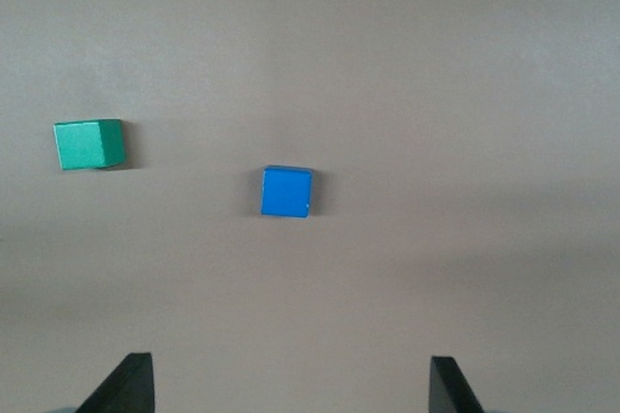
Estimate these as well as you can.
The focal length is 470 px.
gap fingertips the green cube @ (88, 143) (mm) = 422
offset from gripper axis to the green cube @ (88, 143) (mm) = 237 left, then 77 up
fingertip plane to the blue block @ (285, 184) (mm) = 337
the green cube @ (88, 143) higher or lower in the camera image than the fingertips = higher
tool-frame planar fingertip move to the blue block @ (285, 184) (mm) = 31 left, then 35 up
